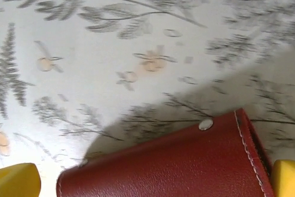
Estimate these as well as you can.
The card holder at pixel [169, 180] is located 8 mm from the end effector's fingertips.
